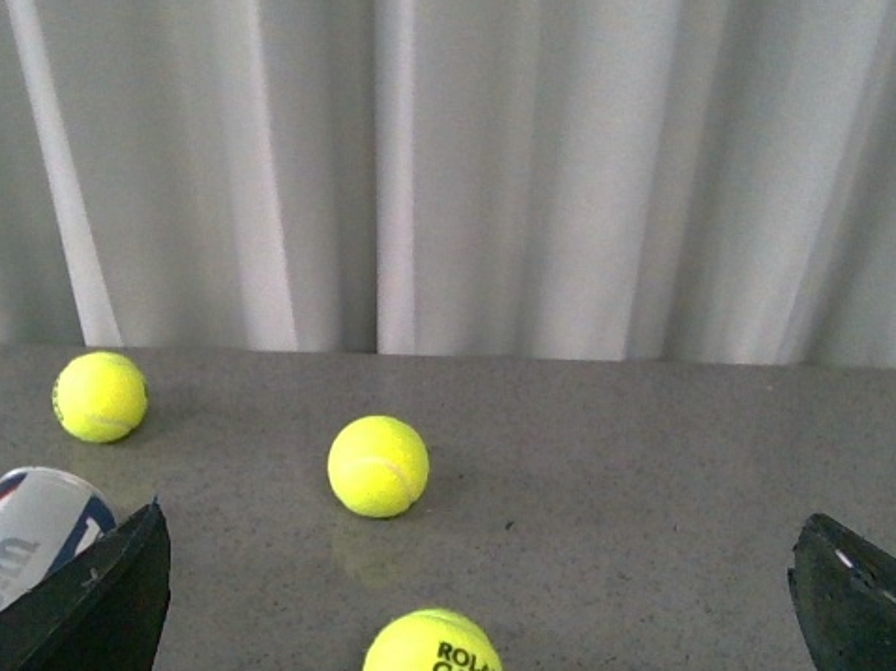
Distance of the can from the lens? Answer in cm. Answer in JSON.
Answer:
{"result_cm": 41.0}
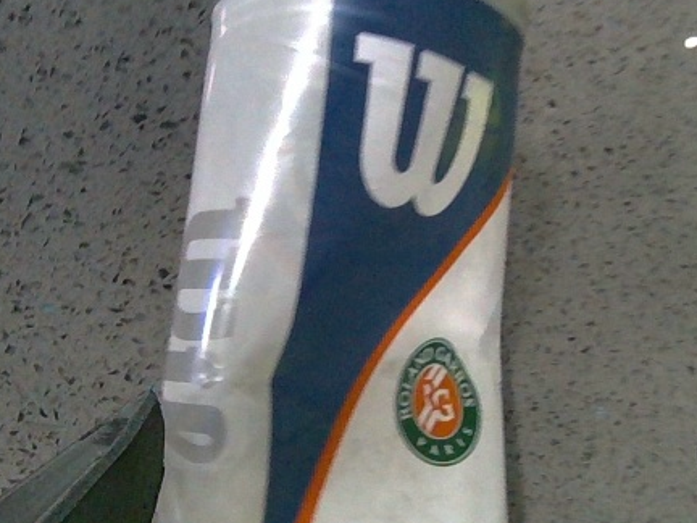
Distance of the can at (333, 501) from the lens? Answer in cm. Answer in JSON.
Answer:
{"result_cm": 11.5}
